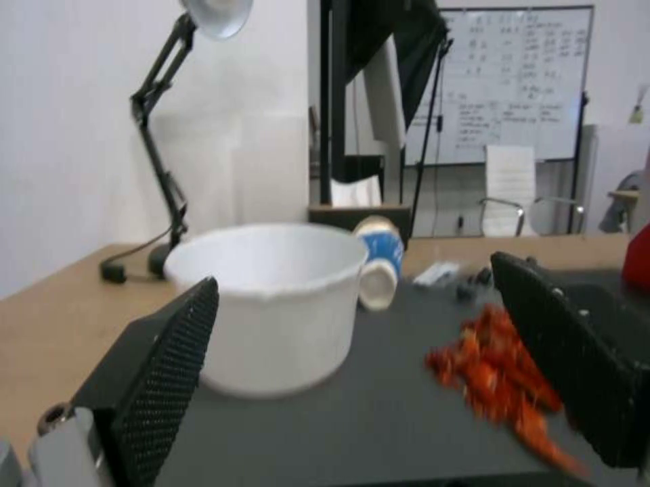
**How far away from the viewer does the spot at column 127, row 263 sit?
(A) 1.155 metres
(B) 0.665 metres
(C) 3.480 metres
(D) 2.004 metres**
(B)

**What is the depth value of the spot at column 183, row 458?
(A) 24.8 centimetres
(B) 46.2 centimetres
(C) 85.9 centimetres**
(A)

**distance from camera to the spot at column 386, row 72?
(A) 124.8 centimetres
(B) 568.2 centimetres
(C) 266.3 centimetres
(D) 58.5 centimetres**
(A)

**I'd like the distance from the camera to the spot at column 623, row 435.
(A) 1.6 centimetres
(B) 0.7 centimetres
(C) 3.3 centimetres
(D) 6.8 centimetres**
(D)

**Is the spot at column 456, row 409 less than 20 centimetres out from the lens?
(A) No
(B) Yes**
(A)

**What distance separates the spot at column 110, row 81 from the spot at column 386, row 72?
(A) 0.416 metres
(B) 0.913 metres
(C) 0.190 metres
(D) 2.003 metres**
(B)

